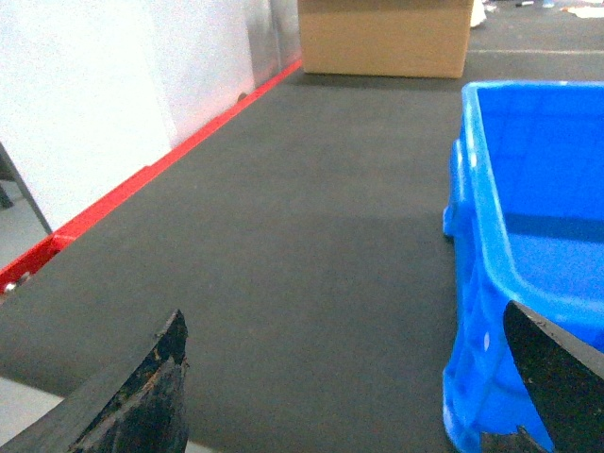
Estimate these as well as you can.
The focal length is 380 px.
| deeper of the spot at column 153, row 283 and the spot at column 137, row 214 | spot at column 137, row 214 |
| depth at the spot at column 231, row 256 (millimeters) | 490 |
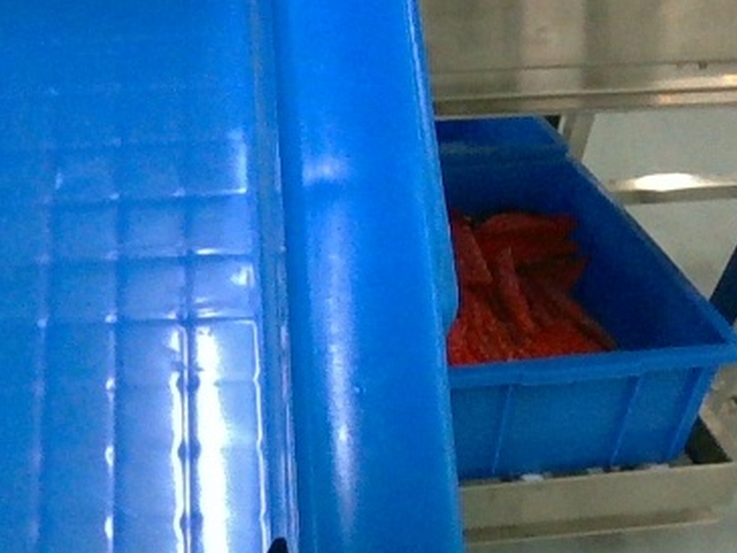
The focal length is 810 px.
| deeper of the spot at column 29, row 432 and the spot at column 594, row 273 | spot at column 594, row 273 |
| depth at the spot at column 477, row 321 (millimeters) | 1059 |
